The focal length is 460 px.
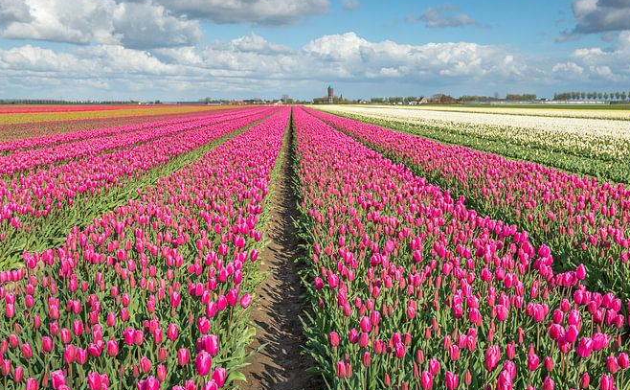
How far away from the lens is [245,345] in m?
4.74

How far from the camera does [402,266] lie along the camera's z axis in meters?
4.95

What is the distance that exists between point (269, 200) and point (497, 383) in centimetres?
813

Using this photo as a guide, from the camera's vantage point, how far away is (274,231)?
30.9 feet

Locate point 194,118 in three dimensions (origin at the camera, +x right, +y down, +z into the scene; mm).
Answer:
(-12722, -8122, 48967)

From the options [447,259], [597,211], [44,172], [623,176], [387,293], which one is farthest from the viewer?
[623,176]

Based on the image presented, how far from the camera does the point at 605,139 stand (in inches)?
958

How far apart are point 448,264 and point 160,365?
2966mm

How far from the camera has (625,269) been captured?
212 inches

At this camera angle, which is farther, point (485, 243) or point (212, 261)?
point (485, 243)

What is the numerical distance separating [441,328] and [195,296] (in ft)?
7.58

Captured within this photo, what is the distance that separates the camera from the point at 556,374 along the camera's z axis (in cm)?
345

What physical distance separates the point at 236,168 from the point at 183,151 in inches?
218

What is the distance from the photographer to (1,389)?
124 inches

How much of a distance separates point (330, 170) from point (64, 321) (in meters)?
8.50

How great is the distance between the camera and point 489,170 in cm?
1143

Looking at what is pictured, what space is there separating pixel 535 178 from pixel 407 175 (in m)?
2.76

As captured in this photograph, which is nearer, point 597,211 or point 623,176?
point 597,211

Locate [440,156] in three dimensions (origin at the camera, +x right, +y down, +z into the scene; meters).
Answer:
(3.79, -1.16, 13.99)

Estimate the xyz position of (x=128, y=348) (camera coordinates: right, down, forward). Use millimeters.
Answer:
(-1410, 1158, 3542)

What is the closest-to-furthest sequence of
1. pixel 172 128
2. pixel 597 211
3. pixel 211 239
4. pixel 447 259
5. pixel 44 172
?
pixel 447 259
pixel 211 239
pixel 597 211
pixel 44 172
pixel 172 128

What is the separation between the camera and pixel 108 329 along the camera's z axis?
145 inches
